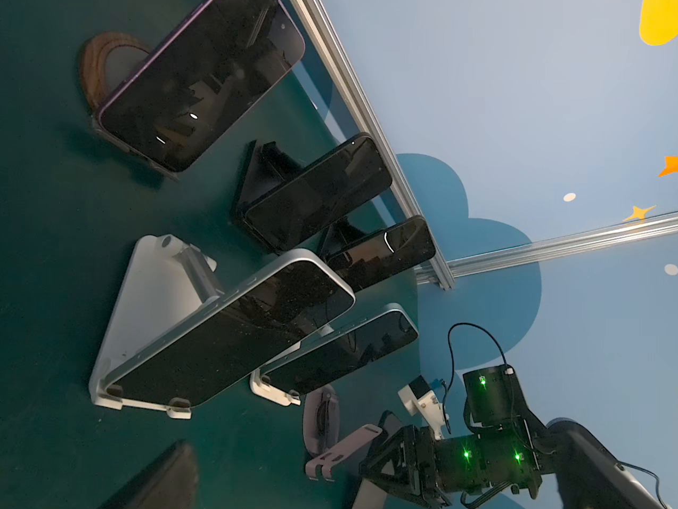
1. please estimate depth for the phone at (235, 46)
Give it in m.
The phone at (235, 46) sits about 0.241 meters away.
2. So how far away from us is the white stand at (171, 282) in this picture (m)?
The white stand at (171, 282) sits about 0.265 meters away.
